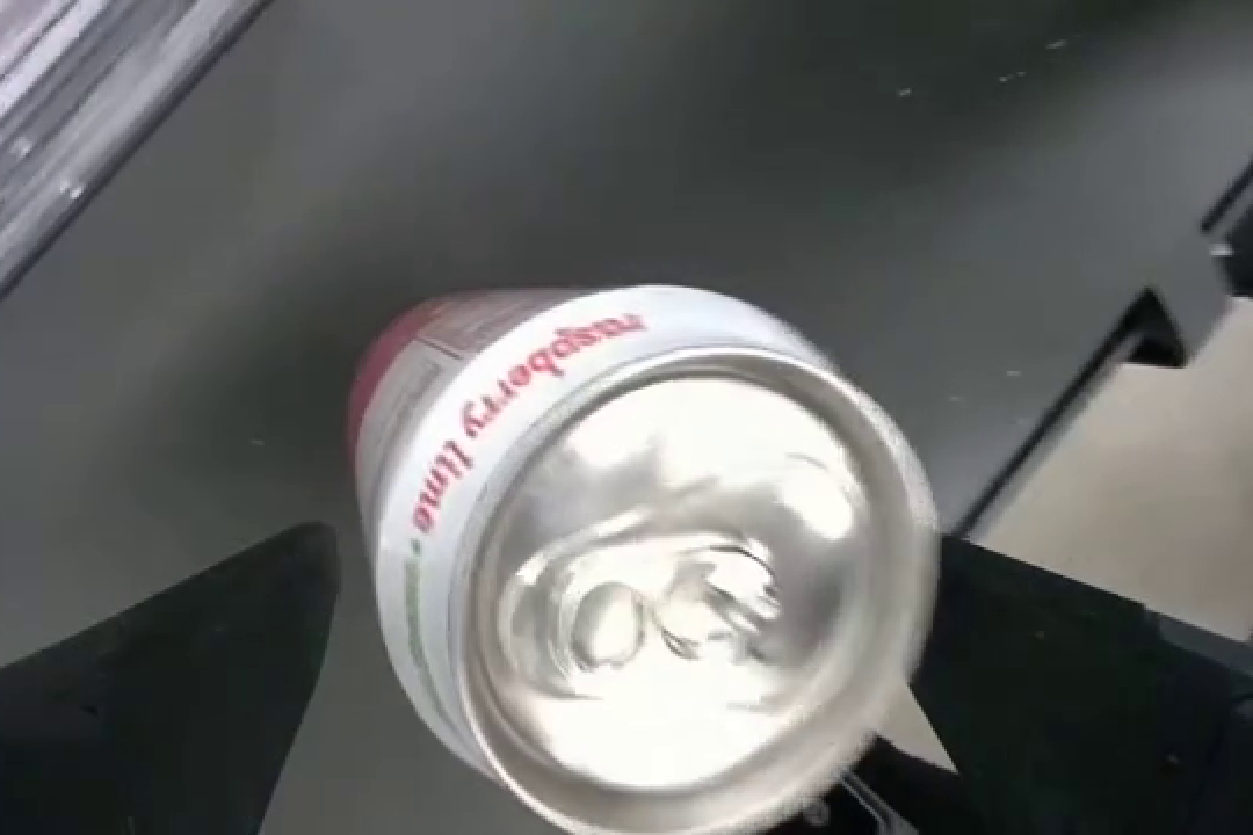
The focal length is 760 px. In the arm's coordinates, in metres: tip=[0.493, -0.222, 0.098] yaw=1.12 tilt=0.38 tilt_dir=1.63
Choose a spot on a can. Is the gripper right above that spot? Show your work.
Can: at (646, 497)
Spot straight below the gripper: (600, 557)
Error right in the picture ≈ -0.008 m (measured in the arm's xy plane; from this camera angle, the point appears right of the landing spot)
Error up in the picture ≈ 0.017 m
Picture right, in the arm's axes = (cos(yaw), sin(yaw)) = (cos(1.12), sin(1.12)) = (0.436, 0.900)
Picture up, in the arm's axes = (-sin(yaw), cos(yaw)) = (-0.900, 0.436)
Move = error right · picture right + error up · picture up = -0.008 · (0.436, 0.900) + 0.017 · (-0.900, 0.436) = (-0.019, 0.000) m
Target = tip + move = (0.493, -0.222) + (-0.019, 0.000) = (0.474, -0.222) m
Distance to move = √((-0.019)² + 0.000²) = 0.019 m
Lined up (within 0.02 m)? 0.019 < 0.02, so yes
